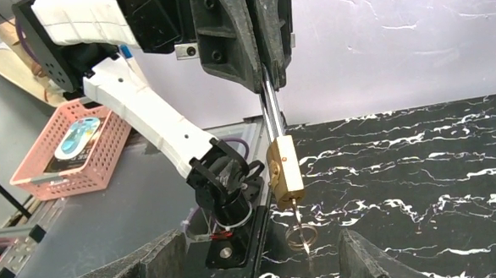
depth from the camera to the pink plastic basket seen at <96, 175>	32.1 inches
